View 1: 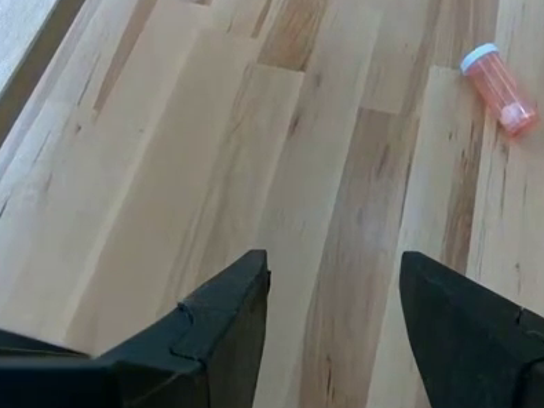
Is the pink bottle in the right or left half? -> Right
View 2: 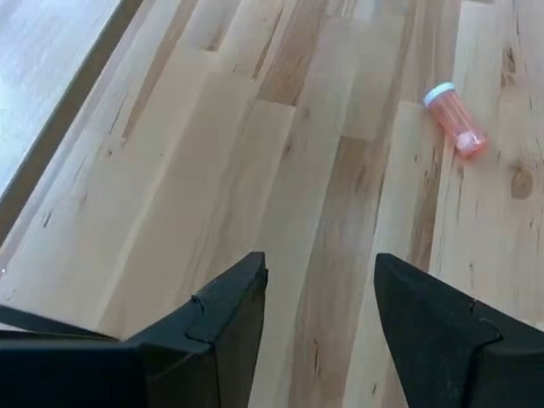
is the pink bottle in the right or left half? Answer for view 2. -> Right
